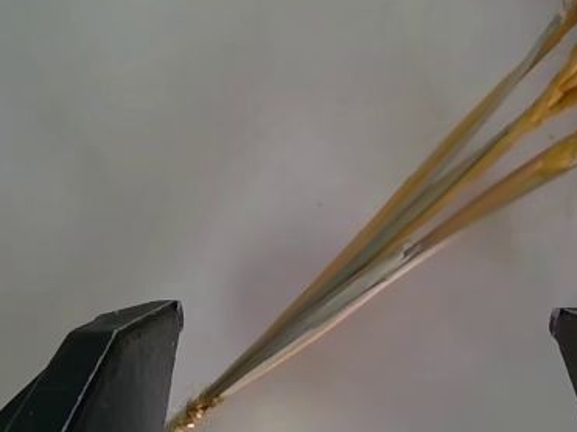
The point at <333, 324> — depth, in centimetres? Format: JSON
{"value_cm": 12.0}
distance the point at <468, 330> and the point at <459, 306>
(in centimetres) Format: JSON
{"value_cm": 0.5}
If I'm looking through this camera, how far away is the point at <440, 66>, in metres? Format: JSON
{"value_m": 0.127}
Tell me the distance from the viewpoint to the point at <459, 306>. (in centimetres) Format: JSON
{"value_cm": 11.6}
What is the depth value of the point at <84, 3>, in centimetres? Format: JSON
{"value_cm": 14.4}
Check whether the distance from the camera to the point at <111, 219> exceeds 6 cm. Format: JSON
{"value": true}
